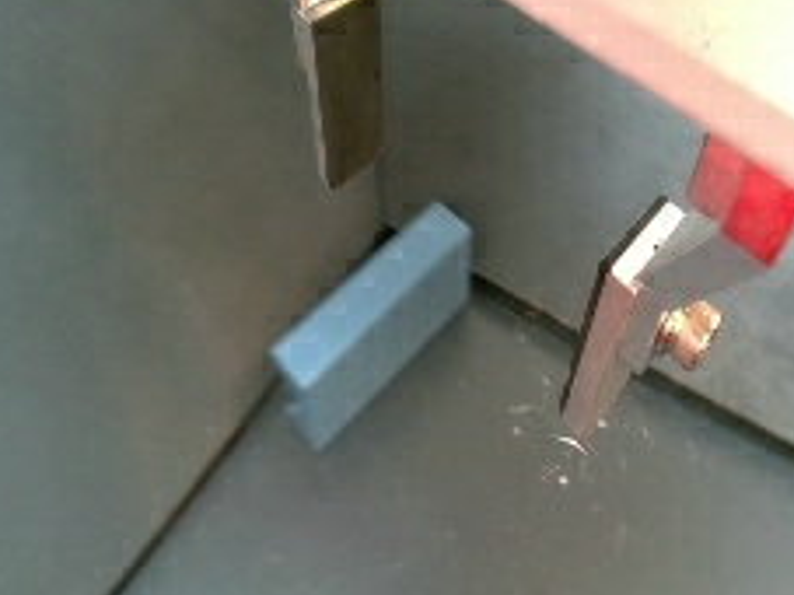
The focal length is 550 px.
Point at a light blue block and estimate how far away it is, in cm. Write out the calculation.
Location: (362, 334)
Endpoints: (340, 287), (406, 354)
Size in pixels = √((406 − 340)² + (354 − 287)²) = 94 px
Actual size ≈ 4.1 cm
Depth = focal length × actual size / size in pixels = 550 × 4.1 / 94 = 24.0 cm
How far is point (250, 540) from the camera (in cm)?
23.0
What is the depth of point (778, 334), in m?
0.233
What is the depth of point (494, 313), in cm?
28.6
